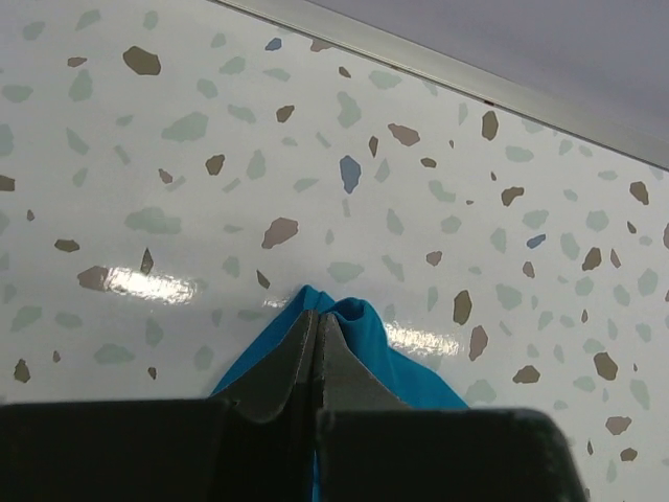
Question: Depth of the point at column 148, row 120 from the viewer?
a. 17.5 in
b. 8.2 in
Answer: b

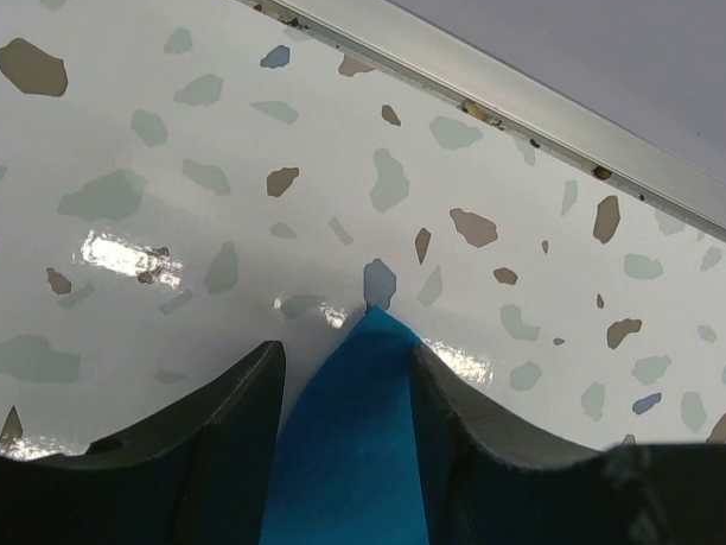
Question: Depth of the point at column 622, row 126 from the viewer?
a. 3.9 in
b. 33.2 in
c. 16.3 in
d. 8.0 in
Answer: d

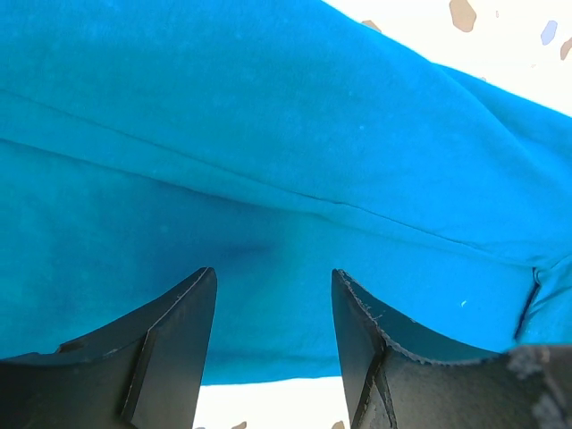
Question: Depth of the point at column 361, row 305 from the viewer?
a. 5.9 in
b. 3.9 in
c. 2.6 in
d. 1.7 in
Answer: b

